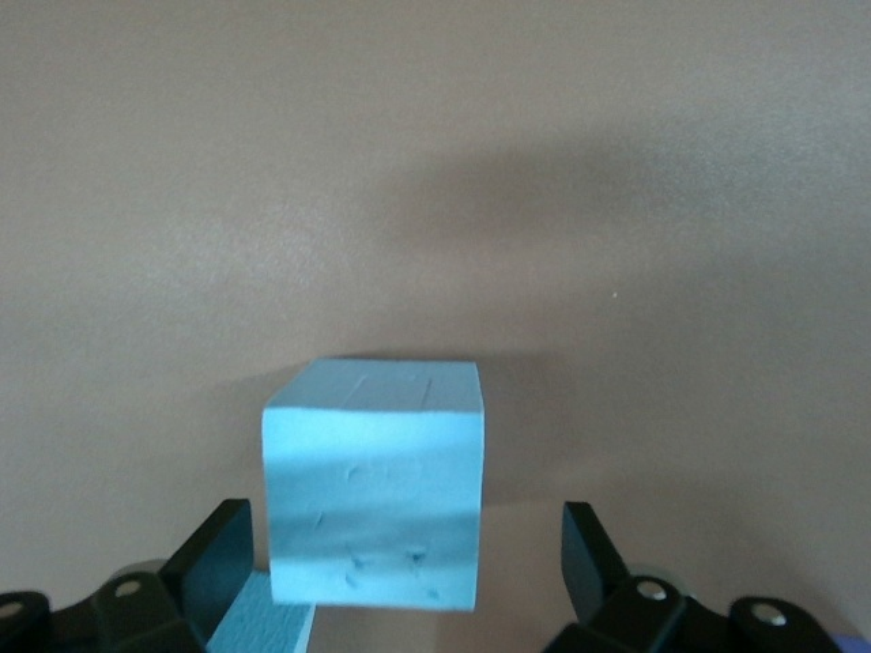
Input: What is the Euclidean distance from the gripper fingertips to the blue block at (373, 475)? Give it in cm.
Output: approximately 3.4 cm
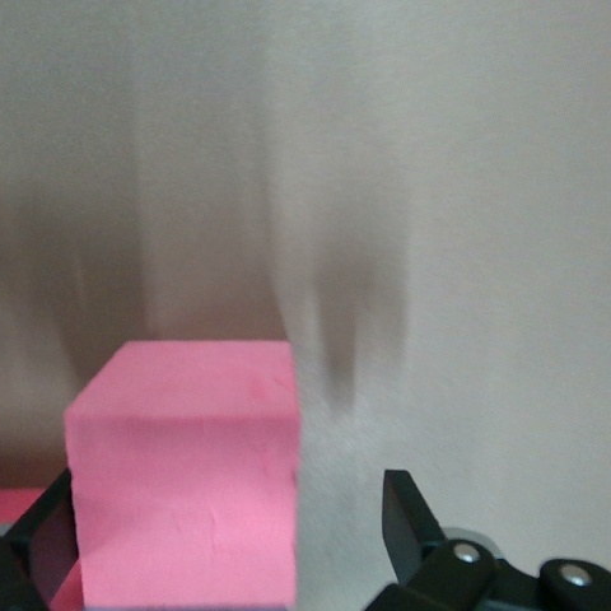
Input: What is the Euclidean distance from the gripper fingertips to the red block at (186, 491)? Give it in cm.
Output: approximately 4.6 cm
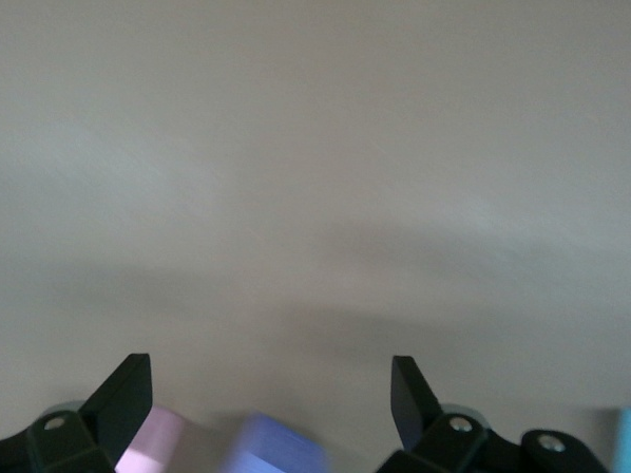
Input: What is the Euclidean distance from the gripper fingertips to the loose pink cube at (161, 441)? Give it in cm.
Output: approximately 17.5 cm
